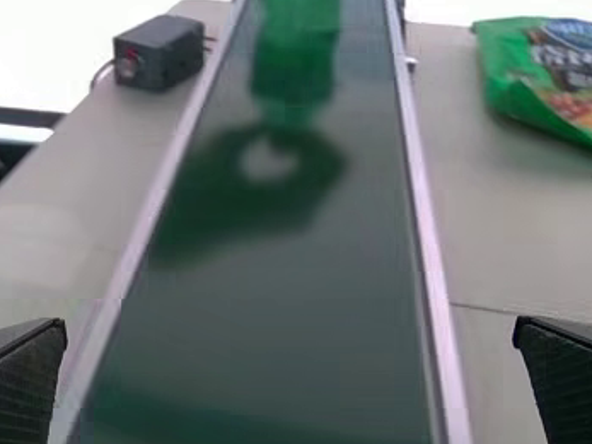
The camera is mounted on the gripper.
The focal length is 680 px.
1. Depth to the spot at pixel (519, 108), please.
42.2 cm
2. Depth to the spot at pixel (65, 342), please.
9.9 cm
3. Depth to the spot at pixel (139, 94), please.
46.2 cm
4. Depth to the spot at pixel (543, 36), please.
49.8 cm
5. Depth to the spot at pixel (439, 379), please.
16.8 cm
